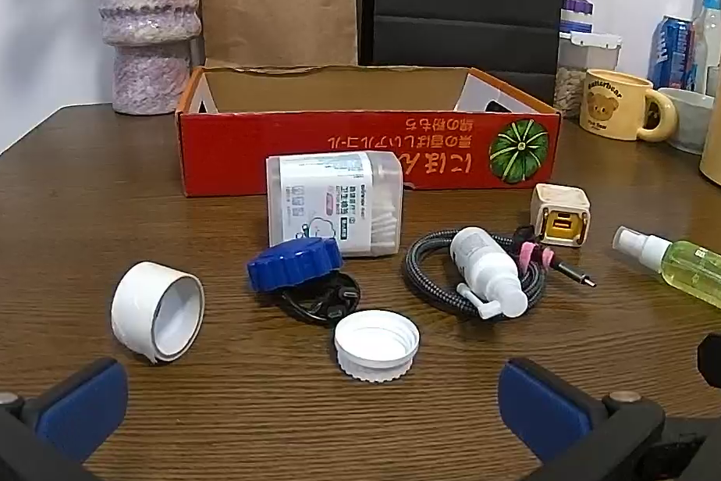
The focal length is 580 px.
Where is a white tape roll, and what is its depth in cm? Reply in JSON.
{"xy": [156, 311], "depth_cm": 26.3}
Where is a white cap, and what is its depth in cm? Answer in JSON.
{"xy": [377, 344], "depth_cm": 27.4}
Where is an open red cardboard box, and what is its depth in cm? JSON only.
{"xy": [253, 134], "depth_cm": 45.8}
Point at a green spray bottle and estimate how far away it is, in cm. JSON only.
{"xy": [701, 274], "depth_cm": 32.2}
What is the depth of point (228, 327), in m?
0.314
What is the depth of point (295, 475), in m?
0.219
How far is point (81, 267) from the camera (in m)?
0.370
